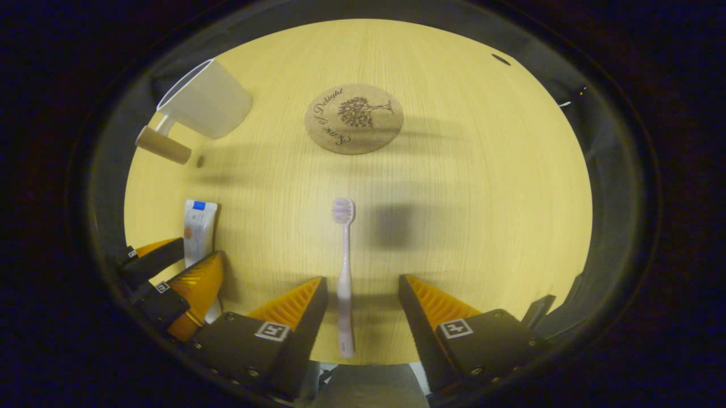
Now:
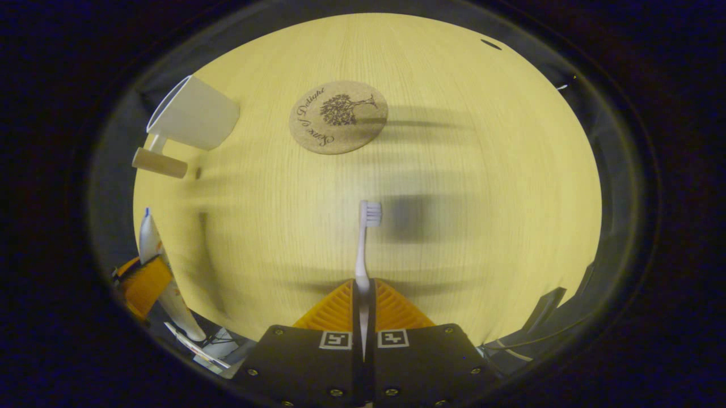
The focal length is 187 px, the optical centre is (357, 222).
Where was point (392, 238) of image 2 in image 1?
[396, 244]
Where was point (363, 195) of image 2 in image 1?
[375, 197]
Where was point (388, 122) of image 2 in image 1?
[402, 129]
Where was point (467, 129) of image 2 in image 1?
[474, 143]
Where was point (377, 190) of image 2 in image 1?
[389, 193]
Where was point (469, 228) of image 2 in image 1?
[470, 235]
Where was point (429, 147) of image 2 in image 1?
[439, 157]
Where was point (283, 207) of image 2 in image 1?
[292, 204]
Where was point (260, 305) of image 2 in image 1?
[255, 304]
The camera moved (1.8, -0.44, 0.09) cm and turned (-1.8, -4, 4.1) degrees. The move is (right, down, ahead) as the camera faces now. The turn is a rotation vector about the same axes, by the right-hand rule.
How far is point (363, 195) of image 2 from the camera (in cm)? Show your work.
Match in image 1: (375, 197)
Lens distortion: small
Without the rotation = (375, 197) rotated by (1.8, 4, -4.1) degrees = (386, 189)
Disparity in x = 386 - 363 = 23 px
Pixels from centre = 386 - 357 = 29 px
Depth = (focal length * move right - pixels from centre * move ahead) / disparity = (187 * 1.8 - 29 * 0.09) / 23 = (336.6 - 2.61) / 23 = 333.99 / 23 = 14.5 cm
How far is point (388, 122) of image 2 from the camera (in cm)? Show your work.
Match in image 1: (402, 129)
Lens distortion: too large to triangulate
Depth by eye: about 14.4 cm
